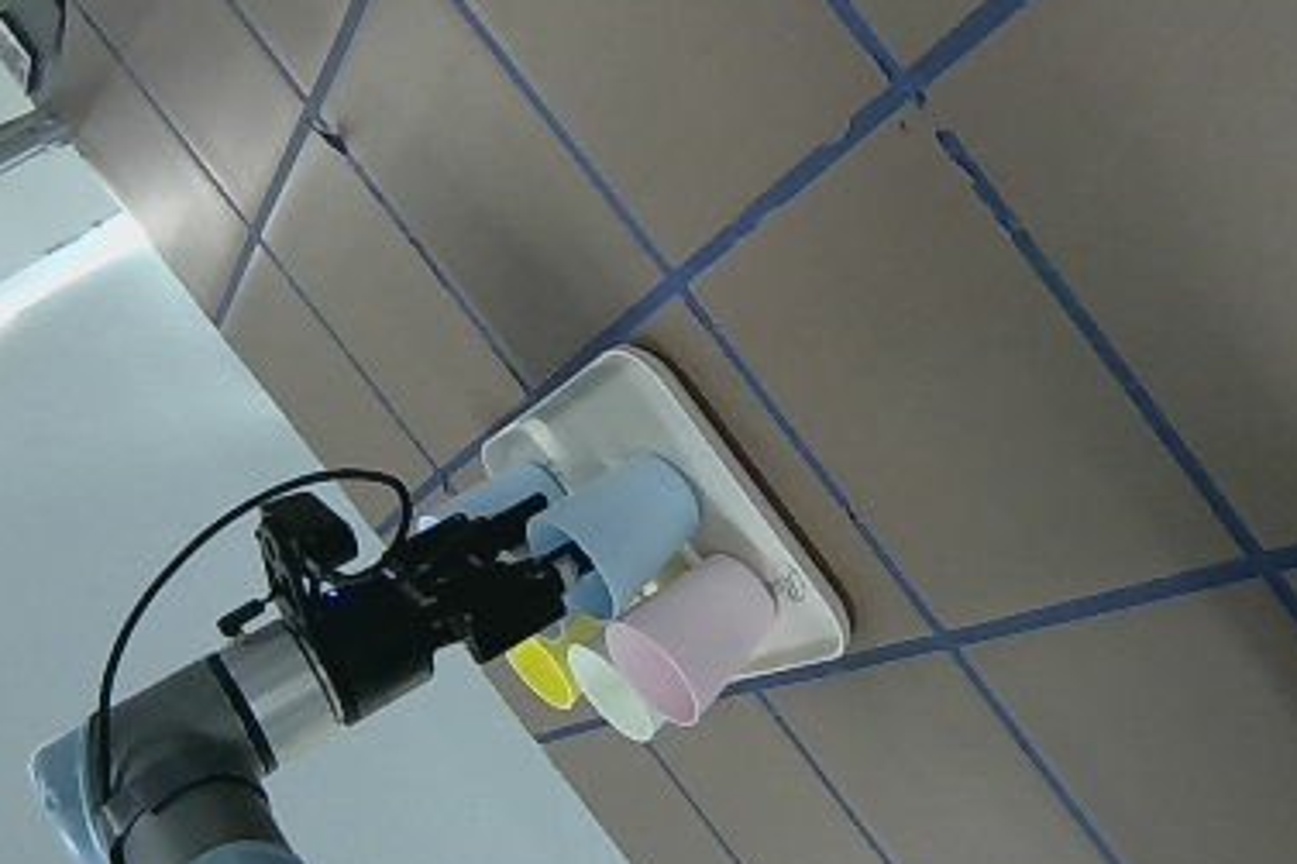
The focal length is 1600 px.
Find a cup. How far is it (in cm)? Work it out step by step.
Pixel: (693, 635)
Opposite edges: (638, 688), (752, 574)
Apparent size = sqrt((752 - 638)**2 + (688 - 574)**2) = 161 px
Actual size ~ 9.6 cm
Depth = focal length * actual size / apparent size = 1600 * 9.6 / 161 = 95.4 cm
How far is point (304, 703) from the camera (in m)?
0.862
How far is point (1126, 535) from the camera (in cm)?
69.7
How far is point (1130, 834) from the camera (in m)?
0.832
